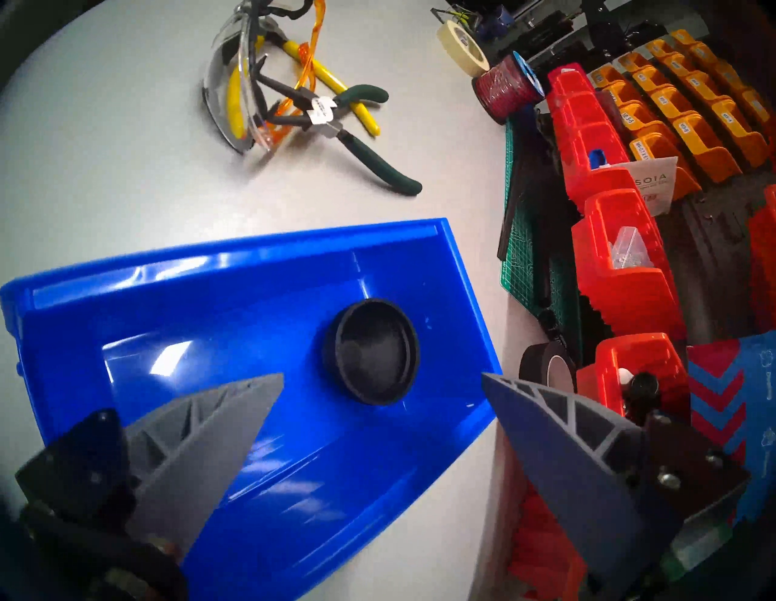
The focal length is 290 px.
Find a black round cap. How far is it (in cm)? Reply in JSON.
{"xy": [372, 350], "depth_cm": 16.7}
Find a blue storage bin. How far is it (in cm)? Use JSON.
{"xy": [235, 268], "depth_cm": 8.8}
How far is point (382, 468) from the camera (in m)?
0.119
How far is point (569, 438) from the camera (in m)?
0.064
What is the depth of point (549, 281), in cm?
37.7
